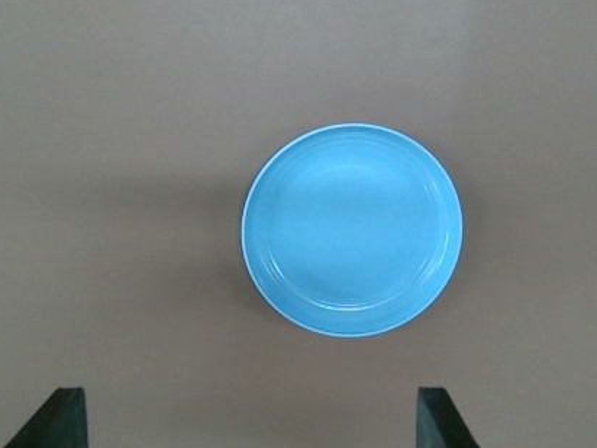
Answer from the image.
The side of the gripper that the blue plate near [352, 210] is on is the right.
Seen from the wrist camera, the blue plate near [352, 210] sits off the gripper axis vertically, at 0.010 metres up.
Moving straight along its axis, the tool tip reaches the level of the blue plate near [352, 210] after 0.356 metres.
